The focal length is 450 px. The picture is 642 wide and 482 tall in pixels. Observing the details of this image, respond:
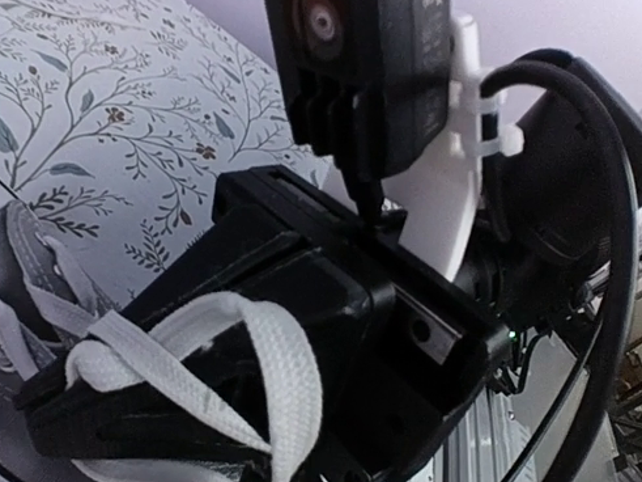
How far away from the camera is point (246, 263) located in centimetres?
10.5

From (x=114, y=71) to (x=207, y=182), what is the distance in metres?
0.122

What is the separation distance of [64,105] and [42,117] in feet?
0.076

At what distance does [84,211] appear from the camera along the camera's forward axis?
214 mm

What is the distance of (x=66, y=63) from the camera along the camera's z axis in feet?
0.888

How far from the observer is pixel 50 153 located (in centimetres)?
21.8

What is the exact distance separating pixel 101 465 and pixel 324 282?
0.078 meters

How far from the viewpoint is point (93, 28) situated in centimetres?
32.1

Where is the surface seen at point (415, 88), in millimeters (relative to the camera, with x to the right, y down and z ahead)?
(18, -28, 79)

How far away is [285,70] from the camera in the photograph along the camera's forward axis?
93 mm

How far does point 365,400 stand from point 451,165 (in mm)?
64

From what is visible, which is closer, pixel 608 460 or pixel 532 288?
pixel 532 288

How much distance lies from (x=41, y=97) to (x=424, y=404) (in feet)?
0.907

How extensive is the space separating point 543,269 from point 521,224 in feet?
0.128

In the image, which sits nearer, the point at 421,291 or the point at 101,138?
the point at 421,291

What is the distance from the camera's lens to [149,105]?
311 mm

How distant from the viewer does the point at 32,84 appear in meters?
0.236

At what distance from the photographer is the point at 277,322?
8.3cm

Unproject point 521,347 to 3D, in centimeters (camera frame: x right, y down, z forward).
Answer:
(24.6, 12.8, 49.9)

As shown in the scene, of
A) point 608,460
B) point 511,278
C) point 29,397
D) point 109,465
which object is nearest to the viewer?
point 29,397

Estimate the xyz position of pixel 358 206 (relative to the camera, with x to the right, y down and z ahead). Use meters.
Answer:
(0.010, -0.009, 0.119)

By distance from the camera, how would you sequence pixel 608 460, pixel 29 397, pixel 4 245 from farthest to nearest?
1. pixel 608 460
2. pixel 4 245
3. pixel 29 397

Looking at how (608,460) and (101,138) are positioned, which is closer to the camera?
(101,138)
